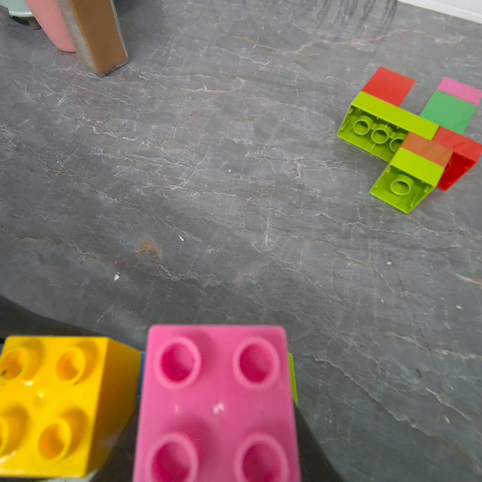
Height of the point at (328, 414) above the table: 0.0 cm.
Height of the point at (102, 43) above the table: 2.7 cm.
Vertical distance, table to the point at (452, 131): 3.2 cm.
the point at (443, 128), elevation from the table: 3.1 cm.
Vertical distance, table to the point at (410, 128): 3.2 cm.
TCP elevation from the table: 7.2 cm.
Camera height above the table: 18.0 cm.
